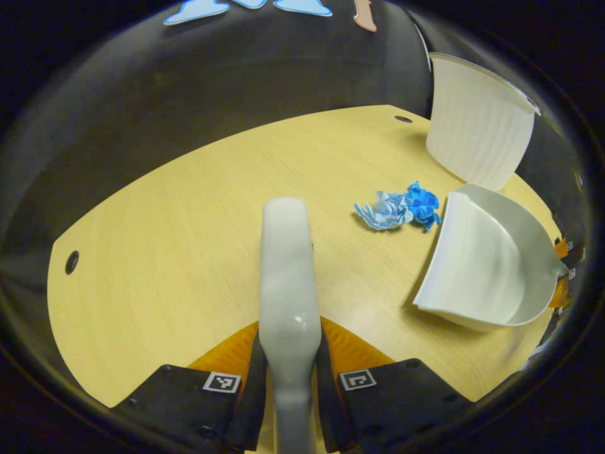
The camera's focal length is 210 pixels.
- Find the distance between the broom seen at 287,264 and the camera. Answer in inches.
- 5.1 in.
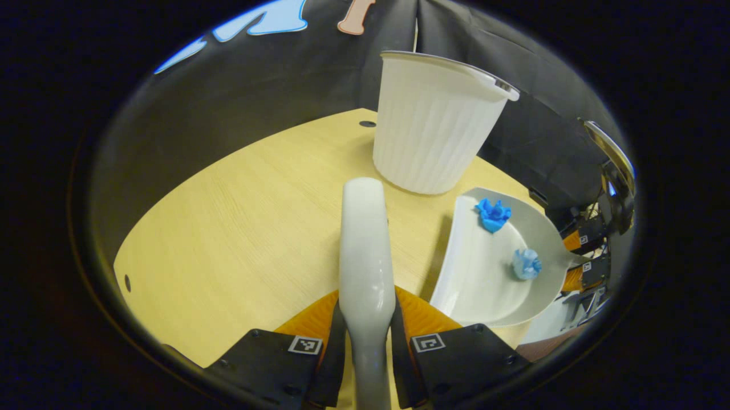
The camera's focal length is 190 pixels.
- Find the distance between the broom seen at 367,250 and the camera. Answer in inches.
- 5.0 in.
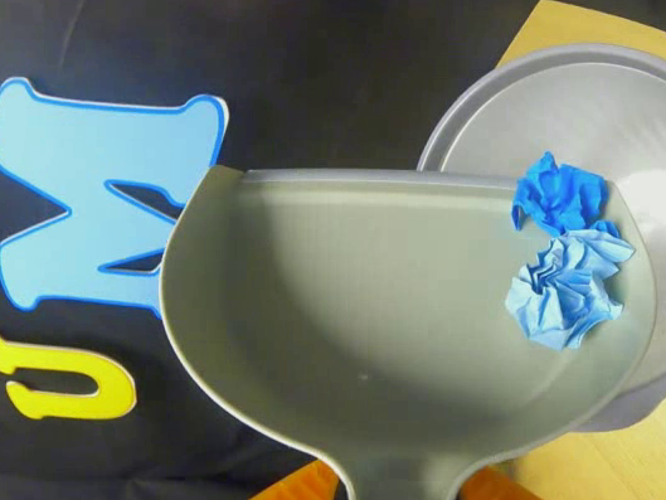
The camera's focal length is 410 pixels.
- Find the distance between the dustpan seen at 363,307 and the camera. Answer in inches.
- 6.6 in.
